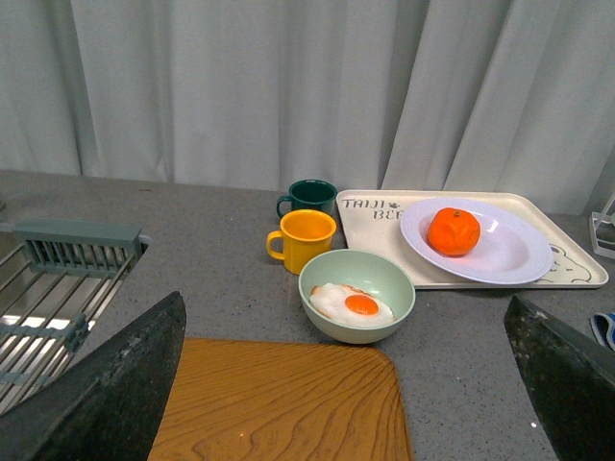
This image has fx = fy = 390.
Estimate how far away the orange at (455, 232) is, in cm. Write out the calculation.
Real size ~ 7.3 cm
Endpoints: (432, 221), (476, 243)
Size in pixels = sqrt((476 - 432)**2 + (243 - 221)**2) = 49 px
Distance = focal length * real size / size in pixels = 390 * 7.3 / 49 = 58.1 cm
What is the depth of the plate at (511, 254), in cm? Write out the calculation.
Real size ~ 22.7 cm
Endpoints: (403, 215), (550, 267)
Size in pixels = sqrt((550 - 403)**2 + (267 - 215)**2) = 156 px
Distance = focal length * real size / size in pixels = 390 * 22.7 / 156 = 56.8 cm
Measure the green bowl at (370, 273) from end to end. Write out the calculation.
Real size ~ 13.3 cm
Endpoints: (299, 278), (408, 314)
Size in pixels = sqrt((408 - 299)**2 + (314 - 278)**2) = 115 px
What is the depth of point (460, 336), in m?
0.470
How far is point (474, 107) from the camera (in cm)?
66.0
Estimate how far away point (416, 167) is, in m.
0.723
